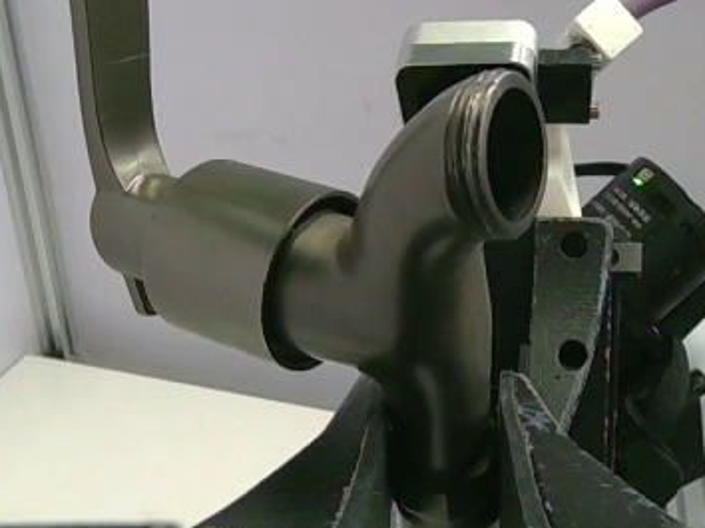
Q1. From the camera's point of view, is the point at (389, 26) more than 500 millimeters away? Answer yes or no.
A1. yes

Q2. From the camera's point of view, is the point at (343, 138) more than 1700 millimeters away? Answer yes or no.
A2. no

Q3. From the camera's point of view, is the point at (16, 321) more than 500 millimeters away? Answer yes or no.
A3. yes

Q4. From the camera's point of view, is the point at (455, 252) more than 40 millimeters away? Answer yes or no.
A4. yes

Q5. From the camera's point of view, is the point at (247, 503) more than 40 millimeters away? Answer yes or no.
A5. yes

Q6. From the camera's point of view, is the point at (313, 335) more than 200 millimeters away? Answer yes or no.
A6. no

